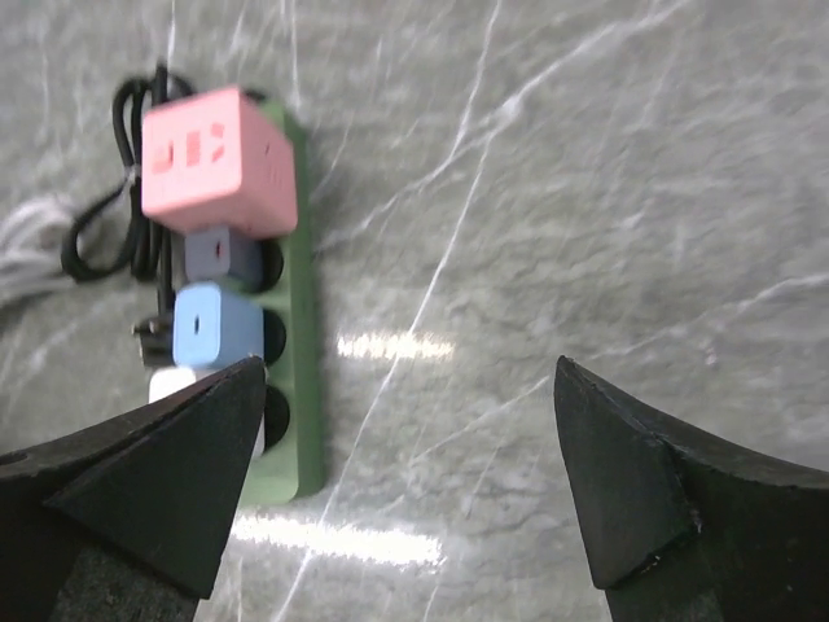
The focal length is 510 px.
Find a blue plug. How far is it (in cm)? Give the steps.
Location: (216, 324)
Edges: (174, 325), (263, 325)
Span in pixels = 263 - 174 = 89 px
True span ≈ 4.6 cm
Distance from the camera = focal length × true span / span in pixels = 510 × 4.6 / 89 = 26.4 cm
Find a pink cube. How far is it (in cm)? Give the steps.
Location: (216, 167)
Edges: (143, 163), (293, 163)
Span in pixels = 293 - 143 = 150 px
True span ≈ 7.9 cm
Distance from the camera = focal length × true span / span in pixels = 510 × 7.9 / 150 = 26.9 cm
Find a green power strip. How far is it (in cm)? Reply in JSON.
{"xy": [289, 472], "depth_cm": 27.7}
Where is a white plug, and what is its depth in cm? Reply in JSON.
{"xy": [162, 381], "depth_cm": 23.7}
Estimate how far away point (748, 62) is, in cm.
28.8
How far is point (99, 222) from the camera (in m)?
0.380
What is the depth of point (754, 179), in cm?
27.5
